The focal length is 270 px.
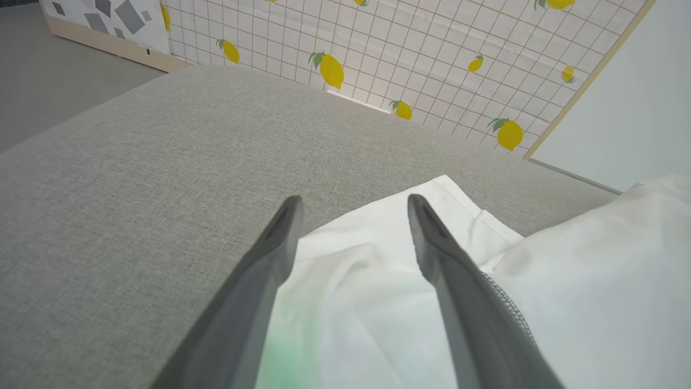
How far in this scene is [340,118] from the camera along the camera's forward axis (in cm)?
30.4

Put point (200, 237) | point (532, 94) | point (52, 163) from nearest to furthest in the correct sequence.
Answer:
point (200, 237) < point (52, 163) < point (532, 94)

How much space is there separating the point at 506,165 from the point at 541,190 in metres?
0.047

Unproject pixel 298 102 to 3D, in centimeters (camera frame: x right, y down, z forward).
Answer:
(-5.5, -9.8, 31.5)

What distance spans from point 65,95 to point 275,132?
3.160 ft

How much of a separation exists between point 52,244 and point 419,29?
0.806m

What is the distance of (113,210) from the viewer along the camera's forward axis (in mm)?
159

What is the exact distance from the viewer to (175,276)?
13.9cm

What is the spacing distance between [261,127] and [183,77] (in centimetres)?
15.1

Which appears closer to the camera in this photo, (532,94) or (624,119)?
(532,94)

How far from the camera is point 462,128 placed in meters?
0.840

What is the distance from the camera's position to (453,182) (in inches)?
9.92

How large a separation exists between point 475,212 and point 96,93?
1.116m

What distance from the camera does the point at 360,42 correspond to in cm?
75.4

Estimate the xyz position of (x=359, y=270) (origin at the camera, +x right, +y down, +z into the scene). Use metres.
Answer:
(0.009, 0.051, 0.156)

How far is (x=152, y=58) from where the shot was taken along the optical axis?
935 millimetres

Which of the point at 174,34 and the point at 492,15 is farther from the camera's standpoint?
the point at 174,34

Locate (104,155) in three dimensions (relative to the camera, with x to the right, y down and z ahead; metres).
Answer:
(-0.181, -0.021, 0.193)

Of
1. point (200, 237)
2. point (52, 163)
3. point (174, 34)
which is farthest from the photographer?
point (174, 34)

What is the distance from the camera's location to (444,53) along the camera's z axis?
0.721 m

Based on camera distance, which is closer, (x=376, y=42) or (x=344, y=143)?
(x=344, y=143)

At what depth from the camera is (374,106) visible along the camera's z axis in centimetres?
86.0

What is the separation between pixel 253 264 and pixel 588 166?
54.27 inches
